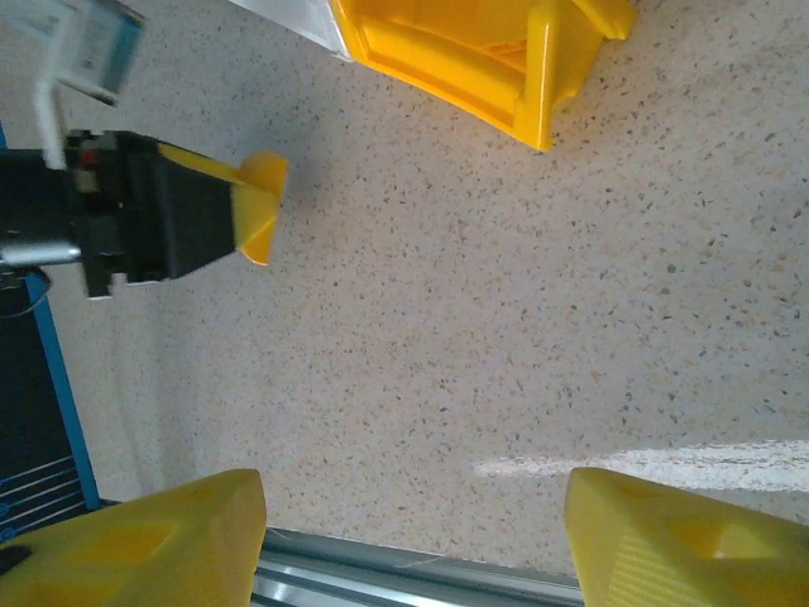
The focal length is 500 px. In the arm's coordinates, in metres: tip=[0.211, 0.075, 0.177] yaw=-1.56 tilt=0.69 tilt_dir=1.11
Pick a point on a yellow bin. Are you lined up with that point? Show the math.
Yellow bin: at (503, 60)
Where the gripper would land if lowered vertically: (631, 333)
Offset right in the image ≈ -0.050 m
Offset up in the image ≈ 0.120 m
Image right, in the arm's axes = (cos(yaw), sin(yaw)) = (cos(-1.56), sin(-1.56)) = (0.011, -1.000)
Image up, in the arm's axes = (-sin(yaw), cos(yaw)) = (1.000, 0.011)
Move = offset right × image right + offset up × image up = -0.050 × (0.011, -1.000) + 0.120 × (1.000, 0.011) = (0.119, 0.051) m
Target = tip + move = (0.211, 0.075) + (0.119, 0.051) = (0.330, 0.126) m
Distance to move = √(0.119² + 0.051²) = 0.129 m
Lined up (within 0.02 m)? 0.129 ≥ 0.02, so no
